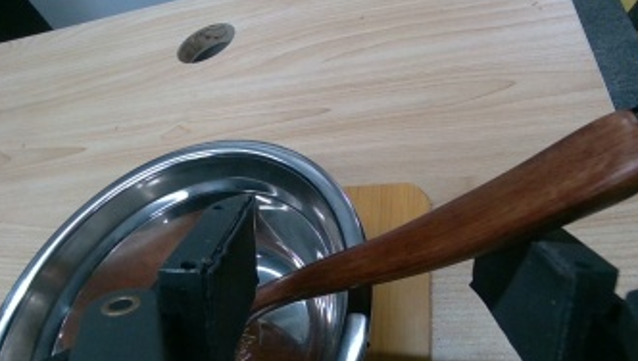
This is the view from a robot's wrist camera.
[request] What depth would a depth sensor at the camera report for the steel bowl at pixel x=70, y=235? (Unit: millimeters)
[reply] Looking through the camera, the steel bowl at pixel x=70, y=235 is about 166 millimeters away.
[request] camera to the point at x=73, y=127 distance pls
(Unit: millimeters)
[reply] The z-distance from the camera to the point at x=73, y=127 is 315 millimeters.
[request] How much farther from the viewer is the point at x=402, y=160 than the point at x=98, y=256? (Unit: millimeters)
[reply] The additional distance from the camera to the point at x=402, y=160, beyond the point at x=98, y=256, is 30 millimeters.
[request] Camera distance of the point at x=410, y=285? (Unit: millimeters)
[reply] Along the camera's viewing axis, the point at x=410, y=285 is 158 millimeters out.
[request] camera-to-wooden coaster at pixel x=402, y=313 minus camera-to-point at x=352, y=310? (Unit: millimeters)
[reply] Relative to the point at x=352, y=310, the wooden coaster at pixel x=402, y=313 is further back by 63 millimeters.
